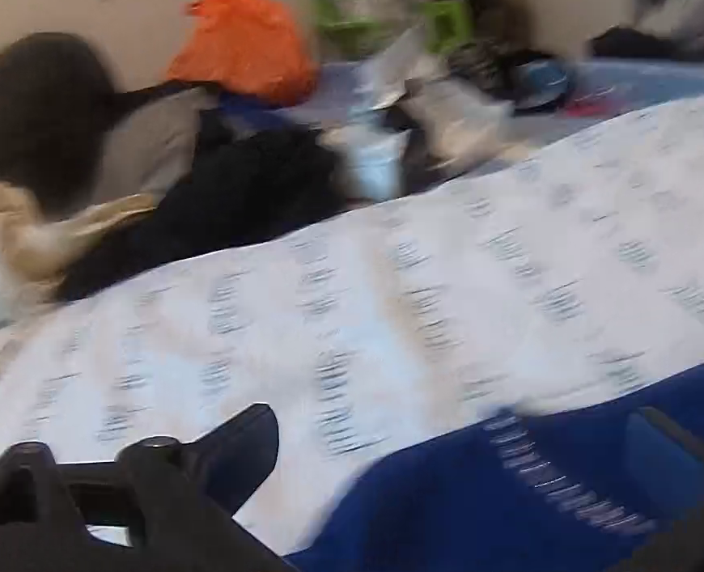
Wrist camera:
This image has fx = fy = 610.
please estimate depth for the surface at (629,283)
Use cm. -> About 31.9 centimeters from the camera.
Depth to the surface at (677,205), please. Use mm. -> About 387 millimeters from the camera.
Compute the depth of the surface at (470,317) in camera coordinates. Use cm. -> Somewhere near 33.2 centimeters.
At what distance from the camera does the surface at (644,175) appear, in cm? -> Somewhere near 44.0 centimeters.
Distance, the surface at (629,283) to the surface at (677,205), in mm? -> I'd say 116 millimeters.
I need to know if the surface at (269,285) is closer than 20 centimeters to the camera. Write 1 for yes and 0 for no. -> 0
